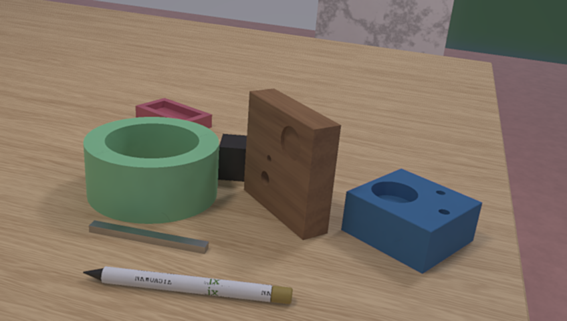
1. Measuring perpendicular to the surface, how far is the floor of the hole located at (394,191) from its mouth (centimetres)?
1.3 cm
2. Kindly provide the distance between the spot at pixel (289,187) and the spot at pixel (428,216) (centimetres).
10.6 cm
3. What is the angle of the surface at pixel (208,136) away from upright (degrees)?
90°
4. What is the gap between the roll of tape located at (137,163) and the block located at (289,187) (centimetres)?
2.4 cm
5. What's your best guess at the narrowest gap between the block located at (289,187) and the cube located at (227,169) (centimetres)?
0.9 cm
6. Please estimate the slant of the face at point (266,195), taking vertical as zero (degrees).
0°
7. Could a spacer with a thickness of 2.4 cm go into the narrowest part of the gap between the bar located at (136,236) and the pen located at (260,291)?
yes
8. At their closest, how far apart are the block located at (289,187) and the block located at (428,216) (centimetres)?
1.3 cm
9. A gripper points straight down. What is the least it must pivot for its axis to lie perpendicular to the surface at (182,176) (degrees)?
90°
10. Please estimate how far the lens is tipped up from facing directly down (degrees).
66°
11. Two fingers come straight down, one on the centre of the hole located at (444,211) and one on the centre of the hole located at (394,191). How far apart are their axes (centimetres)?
4.3 cm
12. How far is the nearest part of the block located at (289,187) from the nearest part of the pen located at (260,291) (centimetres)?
7.2 cm
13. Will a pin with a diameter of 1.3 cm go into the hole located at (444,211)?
no
